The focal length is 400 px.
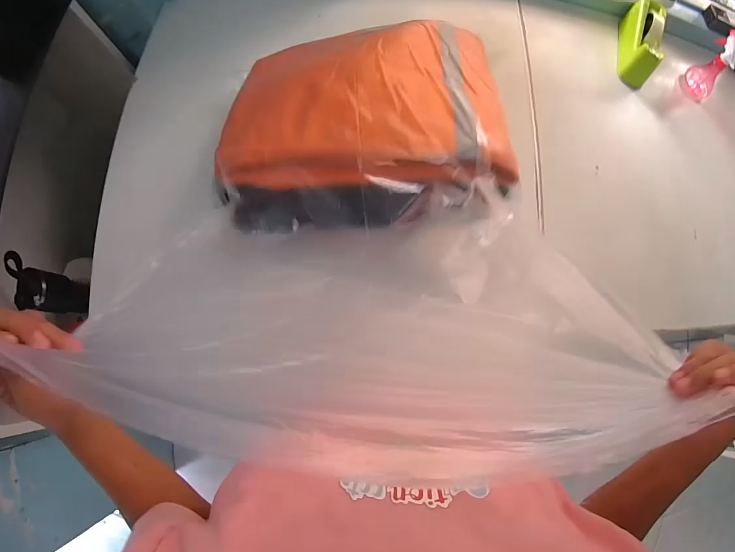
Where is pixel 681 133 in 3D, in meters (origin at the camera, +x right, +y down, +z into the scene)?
(0.629, -0.279, 0.587)

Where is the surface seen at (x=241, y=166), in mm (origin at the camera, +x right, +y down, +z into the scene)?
(-141, -119, 419)

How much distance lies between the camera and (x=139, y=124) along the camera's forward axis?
2.068ft

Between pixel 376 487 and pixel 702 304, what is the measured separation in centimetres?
69.2

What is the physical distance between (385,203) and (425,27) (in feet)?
0.92

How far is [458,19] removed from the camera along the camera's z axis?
0.63m

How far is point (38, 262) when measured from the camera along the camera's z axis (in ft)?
2.37

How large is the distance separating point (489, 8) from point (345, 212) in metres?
0.57

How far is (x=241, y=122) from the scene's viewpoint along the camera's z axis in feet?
1.42

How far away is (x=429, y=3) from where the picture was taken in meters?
0.63

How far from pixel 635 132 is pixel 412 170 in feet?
1.73

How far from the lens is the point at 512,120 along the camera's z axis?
0.61 meters

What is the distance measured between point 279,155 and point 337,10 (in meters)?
0.44

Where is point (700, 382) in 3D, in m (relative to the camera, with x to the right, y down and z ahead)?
(0.208, 0.073, 0.183)

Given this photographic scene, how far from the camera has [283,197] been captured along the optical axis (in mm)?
418

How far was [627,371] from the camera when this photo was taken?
0.741 ft

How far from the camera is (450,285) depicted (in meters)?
0.31
